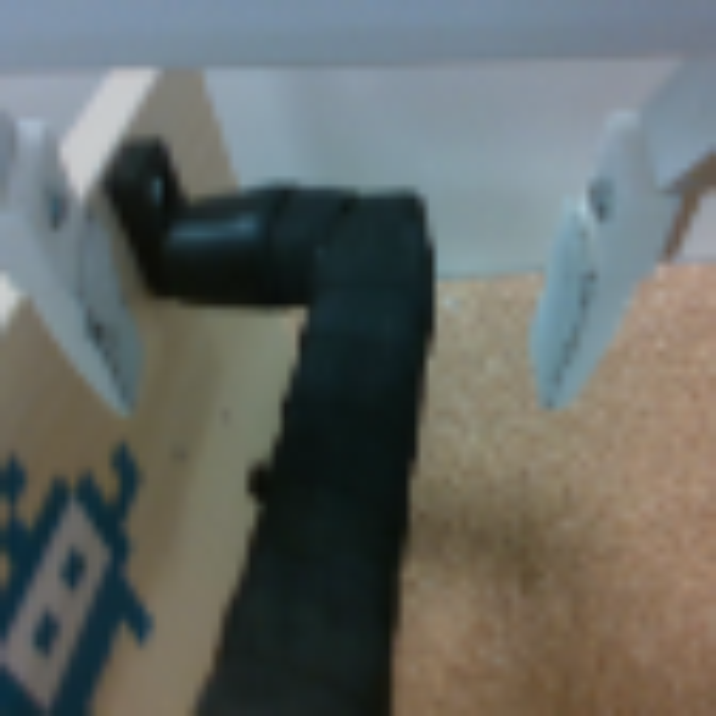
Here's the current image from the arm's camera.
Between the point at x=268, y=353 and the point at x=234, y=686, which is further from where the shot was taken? The point at x=268, y=353
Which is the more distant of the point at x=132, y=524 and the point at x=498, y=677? The point at x=498, y=677
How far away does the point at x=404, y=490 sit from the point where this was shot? 16.9 centimeters
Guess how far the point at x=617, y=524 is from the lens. 32.9 centimeters
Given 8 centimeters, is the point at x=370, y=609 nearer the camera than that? No
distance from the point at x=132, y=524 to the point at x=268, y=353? 10.7 centimeters
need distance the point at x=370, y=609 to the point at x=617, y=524 20.5 centimeters
